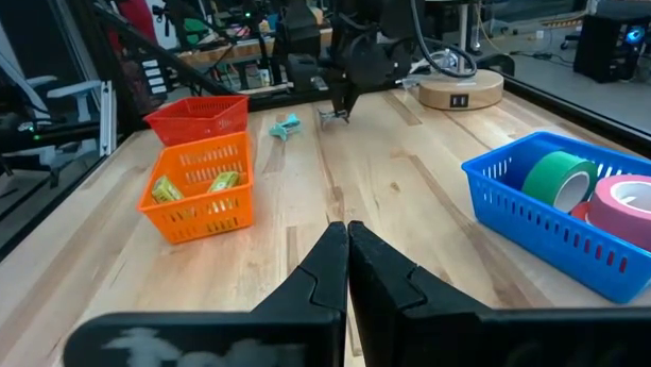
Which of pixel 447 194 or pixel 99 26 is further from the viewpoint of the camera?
pixel 99 26

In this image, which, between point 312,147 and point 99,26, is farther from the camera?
point 99,26

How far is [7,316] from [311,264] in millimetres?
375

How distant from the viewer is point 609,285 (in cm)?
23.5

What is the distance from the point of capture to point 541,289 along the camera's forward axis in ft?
0.836

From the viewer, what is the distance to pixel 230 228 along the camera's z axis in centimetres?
36.5

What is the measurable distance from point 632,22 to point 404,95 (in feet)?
10.418

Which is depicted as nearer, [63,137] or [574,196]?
[574,196]

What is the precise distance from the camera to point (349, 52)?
1.499 ft

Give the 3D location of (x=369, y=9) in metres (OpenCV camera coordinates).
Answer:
(0.055, -0.219, 0.431)

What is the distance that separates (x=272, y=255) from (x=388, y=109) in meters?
0.398

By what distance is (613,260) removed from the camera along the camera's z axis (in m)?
0.223

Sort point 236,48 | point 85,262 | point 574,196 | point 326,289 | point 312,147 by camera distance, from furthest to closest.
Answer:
point 236,48
point 312,147
point 85,262
point 574,196
point 326,289

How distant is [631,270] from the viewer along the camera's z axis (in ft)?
0.708

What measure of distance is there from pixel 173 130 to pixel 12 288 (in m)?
0.320

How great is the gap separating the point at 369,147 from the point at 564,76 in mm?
3546

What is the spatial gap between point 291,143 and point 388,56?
0.195 meters

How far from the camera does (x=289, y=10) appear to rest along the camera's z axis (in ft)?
2.039

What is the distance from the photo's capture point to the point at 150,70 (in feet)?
2.334

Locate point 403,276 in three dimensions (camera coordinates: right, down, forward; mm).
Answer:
(16, 19, 71)

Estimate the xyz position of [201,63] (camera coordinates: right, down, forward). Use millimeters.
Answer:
(-611, -590, 1677)

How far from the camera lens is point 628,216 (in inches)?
9.37

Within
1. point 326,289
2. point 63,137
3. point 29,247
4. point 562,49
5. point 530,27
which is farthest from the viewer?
point 530,27
